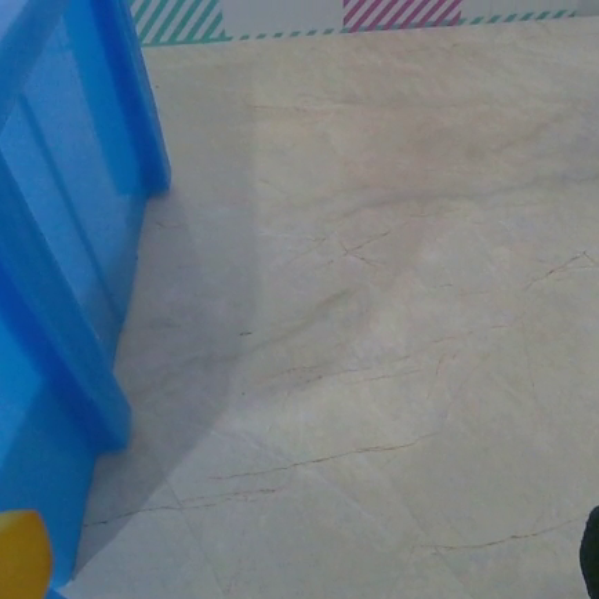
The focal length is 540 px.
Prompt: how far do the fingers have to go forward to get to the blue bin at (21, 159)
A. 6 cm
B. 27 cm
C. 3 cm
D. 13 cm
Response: A

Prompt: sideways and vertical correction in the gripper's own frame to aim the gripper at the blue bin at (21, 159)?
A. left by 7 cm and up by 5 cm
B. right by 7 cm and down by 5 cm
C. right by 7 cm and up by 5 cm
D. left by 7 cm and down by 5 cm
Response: A

